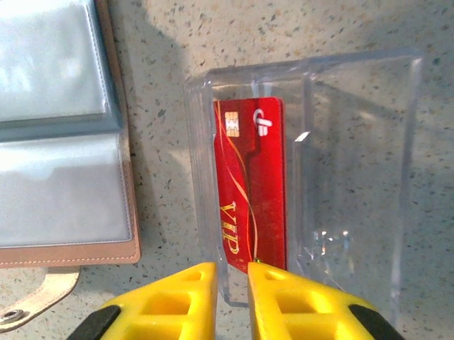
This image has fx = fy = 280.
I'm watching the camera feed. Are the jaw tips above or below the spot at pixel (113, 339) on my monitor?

Above.

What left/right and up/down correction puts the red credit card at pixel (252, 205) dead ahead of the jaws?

0.3 inches right; 0.3 inches up.

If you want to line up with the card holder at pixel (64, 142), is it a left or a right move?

Left.

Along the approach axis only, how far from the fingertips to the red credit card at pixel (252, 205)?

1.2 inches.

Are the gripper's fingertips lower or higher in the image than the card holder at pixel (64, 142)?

Lower.

